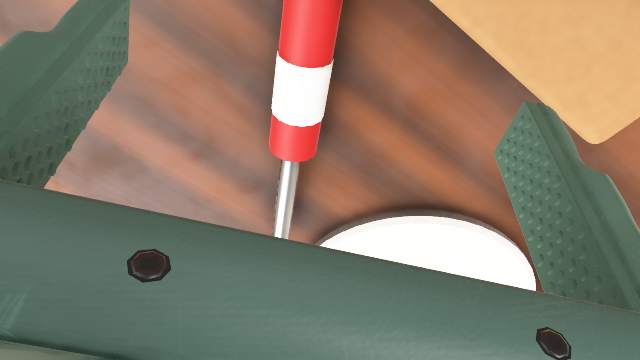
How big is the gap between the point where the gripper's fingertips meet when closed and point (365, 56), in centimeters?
14.2

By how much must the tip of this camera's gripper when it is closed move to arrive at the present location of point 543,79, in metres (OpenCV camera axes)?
(0.085, -0.011, 0.057)

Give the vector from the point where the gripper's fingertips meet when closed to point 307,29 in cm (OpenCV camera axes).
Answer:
(-0.8, -4.2, 9.7)

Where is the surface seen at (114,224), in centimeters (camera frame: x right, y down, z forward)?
(-2.4, 0.5, 6.3)

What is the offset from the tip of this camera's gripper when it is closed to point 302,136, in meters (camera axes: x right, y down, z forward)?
(-0.012, 0.004, 0.138)

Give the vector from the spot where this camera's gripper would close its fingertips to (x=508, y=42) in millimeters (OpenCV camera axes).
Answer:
(68, -23, 48)

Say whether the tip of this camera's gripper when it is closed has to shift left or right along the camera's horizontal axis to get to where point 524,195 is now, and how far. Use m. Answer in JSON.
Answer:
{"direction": "right", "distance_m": 0.052}

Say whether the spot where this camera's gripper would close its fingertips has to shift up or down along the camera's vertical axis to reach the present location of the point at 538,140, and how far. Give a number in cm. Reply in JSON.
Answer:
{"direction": "down", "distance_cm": 1.8}

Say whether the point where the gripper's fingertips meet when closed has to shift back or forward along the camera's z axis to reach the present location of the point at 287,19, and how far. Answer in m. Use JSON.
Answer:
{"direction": "forward", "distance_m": 0.100}

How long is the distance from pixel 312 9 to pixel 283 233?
6.23 inches

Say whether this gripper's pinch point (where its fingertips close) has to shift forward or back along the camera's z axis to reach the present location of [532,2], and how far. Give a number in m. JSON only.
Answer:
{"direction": "forward", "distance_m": 0.038}

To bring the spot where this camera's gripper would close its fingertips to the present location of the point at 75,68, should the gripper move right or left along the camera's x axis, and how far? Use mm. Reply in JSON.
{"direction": "left", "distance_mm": 53}

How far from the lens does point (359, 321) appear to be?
61mm

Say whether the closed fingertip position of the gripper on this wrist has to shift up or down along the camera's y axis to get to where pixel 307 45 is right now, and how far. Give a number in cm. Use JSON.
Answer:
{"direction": "up", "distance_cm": 3.6}

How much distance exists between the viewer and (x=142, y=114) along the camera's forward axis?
12.39 inches

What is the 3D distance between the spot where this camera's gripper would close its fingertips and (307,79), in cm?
11.6

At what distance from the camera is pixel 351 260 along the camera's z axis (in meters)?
0.07

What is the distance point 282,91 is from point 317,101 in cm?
1.9

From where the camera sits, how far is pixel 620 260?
0.345 feet

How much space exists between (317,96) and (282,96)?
0.02 metres
